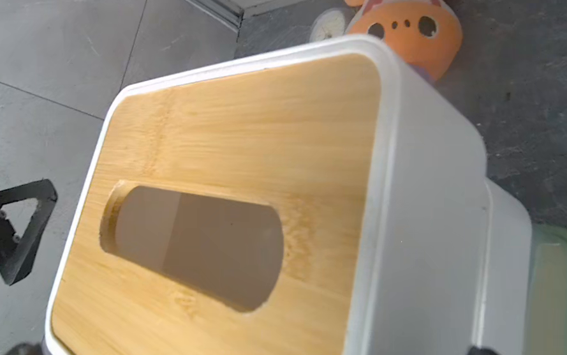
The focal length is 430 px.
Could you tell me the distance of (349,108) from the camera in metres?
0.117

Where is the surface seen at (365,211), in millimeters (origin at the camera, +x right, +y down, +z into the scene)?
(19, 7, 108)

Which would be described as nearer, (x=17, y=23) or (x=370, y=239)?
(x=370, y=239)

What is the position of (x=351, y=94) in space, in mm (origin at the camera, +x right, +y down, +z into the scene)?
(18, -22, 118)

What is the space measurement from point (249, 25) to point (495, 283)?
70.3cm

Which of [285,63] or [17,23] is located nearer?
[285,63]

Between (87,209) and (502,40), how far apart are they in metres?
0.446

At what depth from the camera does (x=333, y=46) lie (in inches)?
4.90

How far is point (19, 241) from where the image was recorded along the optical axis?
0.952ft

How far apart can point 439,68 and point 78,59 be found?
21.94 inches

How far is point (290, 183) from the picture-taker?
0.410 feet

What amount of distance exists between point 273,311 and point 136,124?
11.9cm

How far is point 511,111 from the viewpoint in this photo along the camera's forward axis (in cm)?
44.7

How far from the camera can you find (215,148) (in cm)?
15.3

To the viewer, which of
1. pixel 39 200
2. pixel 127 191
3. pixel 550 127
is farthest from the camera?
pixel 550 127

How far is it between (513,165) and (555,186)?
40mm

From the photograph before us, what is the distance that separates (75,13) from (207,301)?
68.1 cm

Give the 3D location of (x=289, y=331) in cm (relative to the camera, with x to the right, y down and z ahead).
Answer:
(0.1, 3.5, 11.4)

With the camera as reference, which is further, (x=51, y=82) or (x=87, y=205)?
(x=51, y=82)

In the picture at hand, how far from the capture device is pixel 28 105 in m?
0.634

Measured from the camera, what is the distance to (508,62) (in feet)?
1.502

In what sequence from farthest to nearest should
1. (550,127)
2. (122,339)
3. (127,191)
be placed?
(550,127), (127,191), (122,339)

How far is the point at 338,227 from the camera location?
11.1 cm
